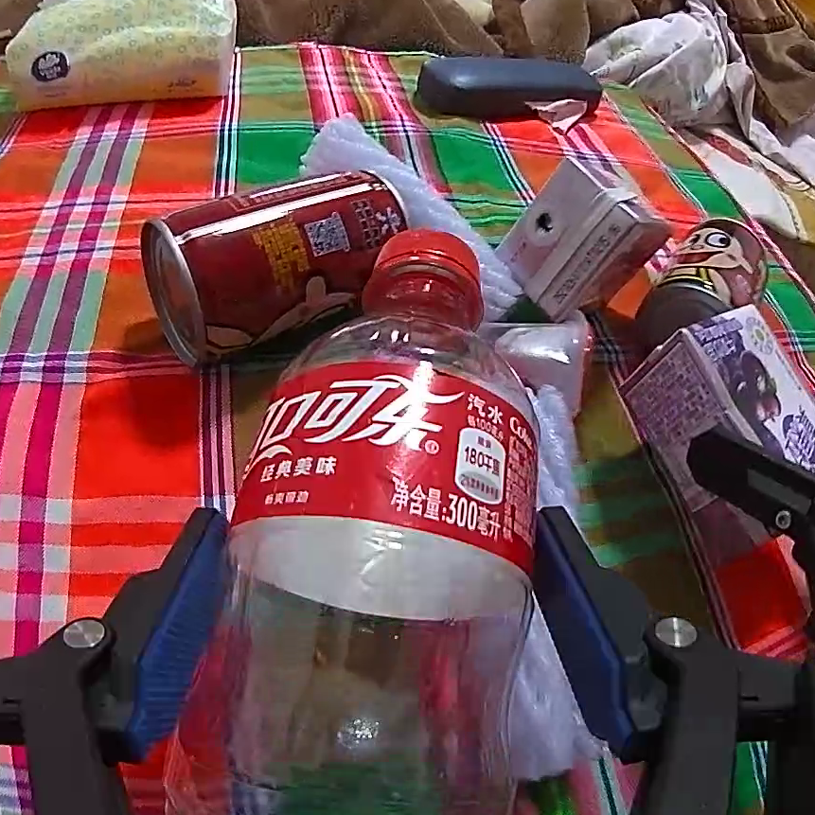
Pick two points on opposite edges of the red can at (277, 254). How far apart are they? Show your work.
Real size ~ 4.7 cm
Edges: (263, 188), (293, 330)
Size in the image = sqrt((293 - 263)**2 + (330 - 188)**2) = 145 px
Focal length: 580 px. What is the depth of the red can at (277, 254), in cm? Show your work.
Distance from the camera = focal length * real size / size in the image = 580 * 4.7 / 145 = 18.8 cm
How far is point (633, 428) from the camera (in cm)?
20.9
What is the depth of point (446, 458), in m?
0.098
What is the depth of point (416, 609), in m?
0.084
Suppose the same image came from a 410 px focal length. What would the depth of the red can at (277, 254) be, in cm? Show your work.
Distance from the camera = focal length * real size / size in the image = 410 * 4.7 / 145 = 13.3 cm
